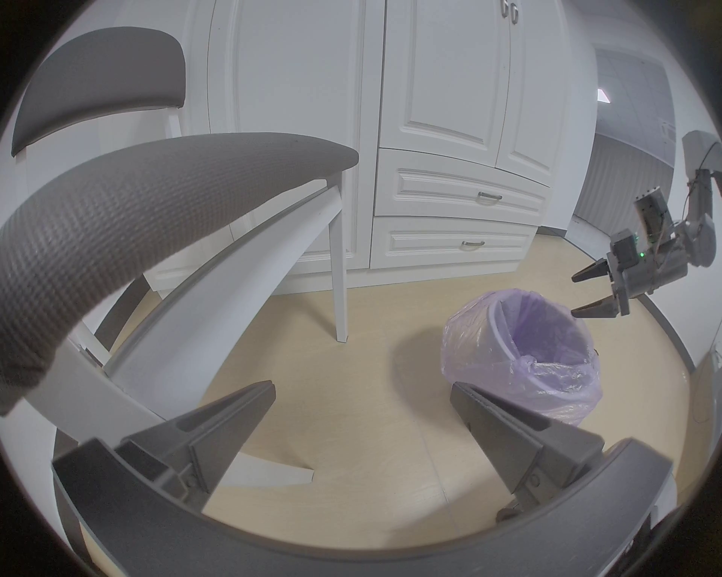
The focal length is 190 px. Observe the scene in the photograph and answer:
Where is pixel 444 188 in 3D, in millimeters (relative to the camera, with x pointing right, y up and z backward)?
(247, 298, -508)

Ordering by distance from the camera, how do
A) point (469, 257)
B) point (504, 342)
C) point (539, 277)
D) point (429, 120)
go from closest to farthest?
1. point (504, 342)
2. point (429, 120)
3. point (469, 257)
4. point (539, 277)

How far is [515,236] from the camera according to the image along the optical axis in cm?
68.1

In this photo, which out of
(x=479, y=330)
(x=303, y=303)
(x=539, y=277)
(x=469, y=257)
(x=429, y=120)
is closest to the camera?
(x=479, y=330)

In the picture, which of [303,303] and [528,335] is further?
[303,303]

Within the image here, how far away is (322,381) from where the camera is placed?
0.424m

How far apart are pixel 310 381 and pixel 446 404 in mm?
318

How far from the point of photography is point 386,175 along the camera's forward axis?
461mm

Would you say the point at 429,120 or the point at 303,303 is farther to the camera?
the point at 303,303

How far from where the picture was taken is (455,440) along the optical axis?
12.45 inches

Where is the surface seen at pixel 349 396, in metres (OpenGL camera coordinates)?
(-0.023, -0.237, -0.399)

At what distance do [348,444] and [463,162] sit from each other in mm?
756

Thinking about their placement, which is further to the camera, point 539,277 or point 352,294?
point 539,277

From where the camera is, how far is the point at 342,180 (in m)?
0.270

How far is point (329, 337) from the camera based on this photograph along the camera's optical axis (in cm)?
52.6

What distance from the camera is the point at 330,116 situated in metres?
0.350

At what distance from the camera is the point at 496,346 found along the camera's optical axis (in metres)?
0.231

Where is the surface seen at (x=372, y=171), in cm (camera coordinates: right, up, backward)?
(3.2, 30.2, -45.2)

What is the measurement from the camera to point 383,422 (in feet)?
1.170

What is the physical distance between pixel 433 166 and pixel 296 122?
36.4cm

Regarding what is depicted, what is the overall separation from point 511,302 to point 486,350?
6.94 inches

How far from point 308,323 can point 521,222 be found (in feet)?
2.955

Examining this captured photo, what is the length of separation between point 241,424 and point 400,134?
1.890 ft
